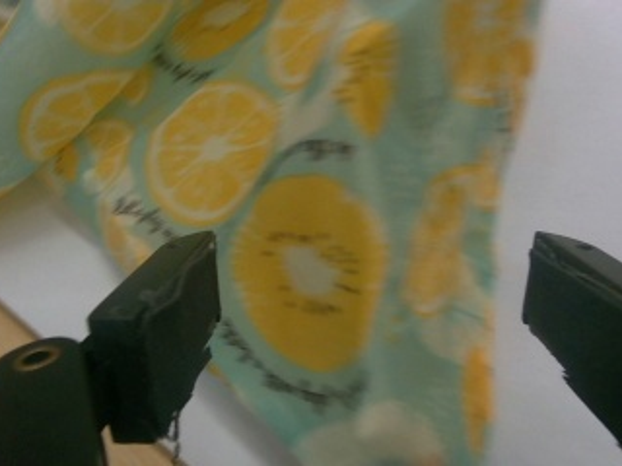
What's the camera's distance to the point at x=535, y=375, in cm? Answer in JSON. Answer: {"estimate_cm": 15.5}
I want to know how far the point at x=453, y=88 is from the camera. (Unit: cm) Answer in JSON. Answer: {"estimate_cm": 12.4}
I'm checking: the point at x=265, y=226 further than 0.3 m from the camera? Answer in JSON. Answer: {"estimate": false}
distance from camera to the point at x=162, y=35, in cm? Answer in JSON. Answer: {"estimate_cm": 17.2}
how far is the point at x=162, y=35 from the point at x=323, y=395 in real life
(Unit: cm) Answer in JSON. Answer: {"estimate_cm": 14.9}
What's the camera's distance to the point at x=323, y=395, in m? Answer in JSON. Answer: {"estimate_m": 0.117}
